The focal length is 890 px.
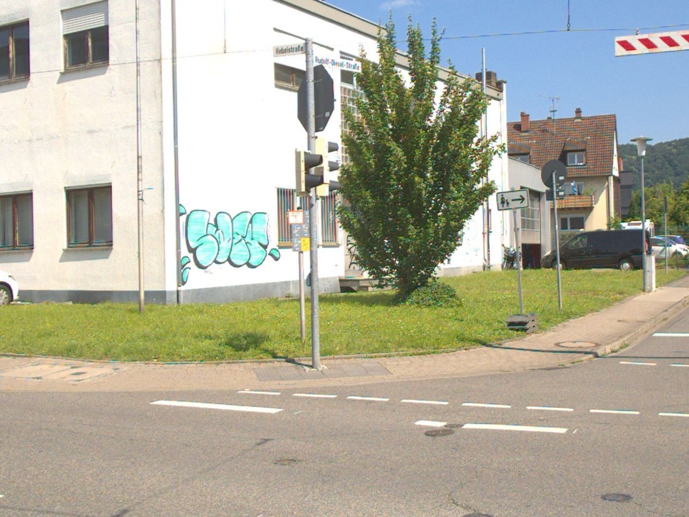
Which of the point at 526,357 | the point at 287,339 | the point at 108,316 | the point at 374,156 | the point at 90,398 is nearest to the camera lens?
the point at 90,398

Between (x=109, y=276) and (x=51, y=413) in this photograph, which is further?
(x=109, y=276)

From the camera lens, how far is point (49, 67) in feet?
74.8

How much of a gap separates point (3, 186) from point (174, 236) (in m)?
5.93

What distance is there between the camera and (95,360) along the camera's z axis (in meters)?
13.4

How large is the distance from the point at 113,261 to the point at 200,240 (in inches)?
82.2

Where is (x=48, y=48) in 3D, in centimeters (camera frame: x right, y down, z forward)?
(-752, -508, 2286)

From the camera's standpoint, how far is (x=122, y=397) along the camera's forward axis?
35.0 feet

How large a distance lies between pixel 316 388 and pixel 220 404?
1516 millimetres

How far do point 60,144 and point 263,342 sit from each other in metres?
11.3

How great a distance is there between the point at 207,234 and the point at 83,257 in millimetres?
3100

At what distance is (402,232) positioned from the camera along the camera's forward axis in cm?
1931

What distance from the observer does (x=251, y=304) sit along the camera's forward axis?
20.4m

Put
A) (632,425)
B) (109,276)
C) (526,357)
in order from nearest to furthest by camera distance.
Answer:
(632,425) < (526,357) < (109,276)

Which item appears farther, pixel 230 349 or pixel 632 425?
pixel 230 349

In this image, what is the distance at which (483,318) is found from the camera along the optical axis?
17.0 m

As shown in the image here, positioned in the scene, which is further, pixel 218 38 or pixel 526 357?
pixel 218 38

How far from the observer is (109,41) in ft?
70.5

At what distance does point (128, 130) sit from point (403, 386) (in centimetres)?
1256

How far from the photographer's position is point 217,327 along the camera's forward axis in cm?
1588

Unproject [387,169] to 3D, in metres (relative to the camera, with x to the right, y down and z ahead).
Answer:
(0.92, -1.82, 19.04)

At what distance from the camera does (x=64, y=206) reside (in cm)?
2260

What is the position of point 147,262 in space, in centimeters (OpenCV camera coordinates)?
(-460, 9, 2105)
